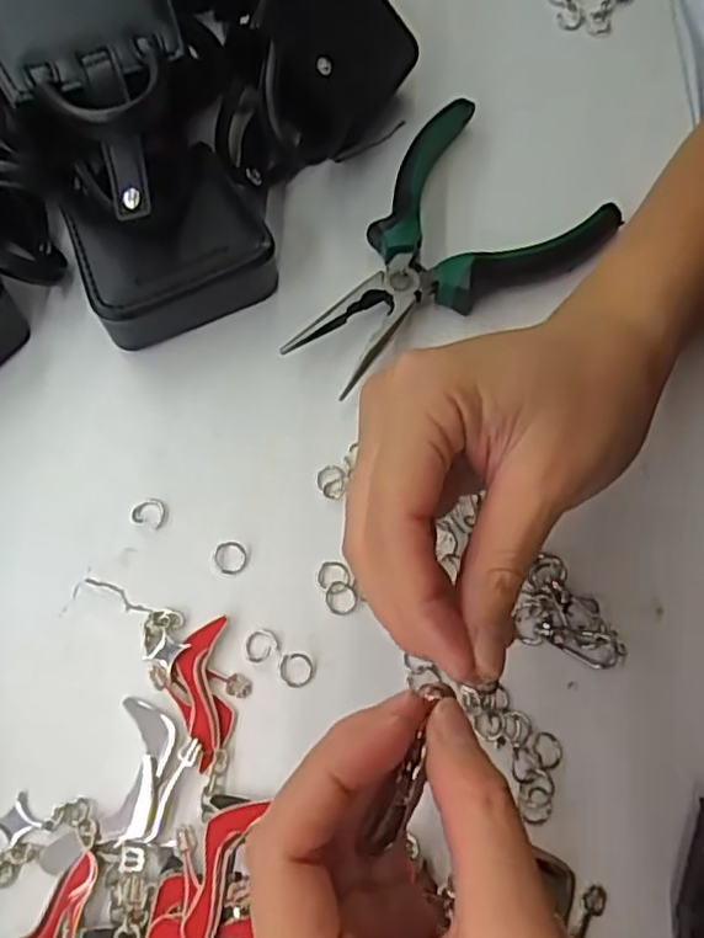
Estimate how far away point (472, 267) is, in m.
0.315
